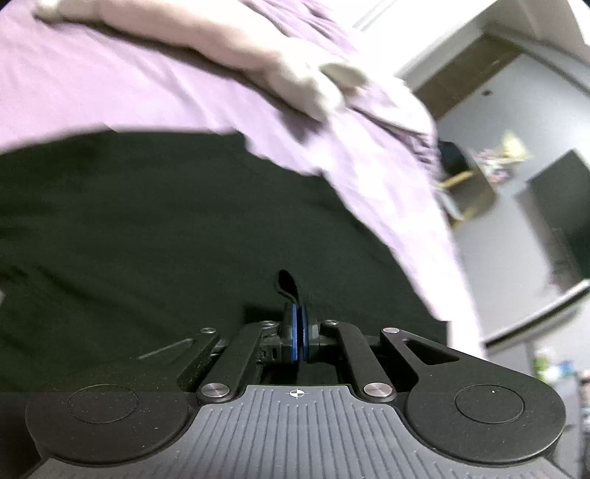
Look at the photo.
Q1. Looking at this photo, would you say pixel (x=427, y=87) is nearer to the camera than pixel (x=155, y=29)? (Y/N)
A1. N.

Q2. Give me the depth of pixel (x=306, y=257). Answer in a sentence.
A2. It's about 284 millimeters away.

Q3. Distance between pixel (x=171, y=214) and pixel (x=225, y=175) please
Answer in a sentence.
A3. I get 81 millimeters.

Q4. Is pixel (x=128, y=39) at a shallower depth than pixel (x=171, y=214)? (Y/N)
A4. N.

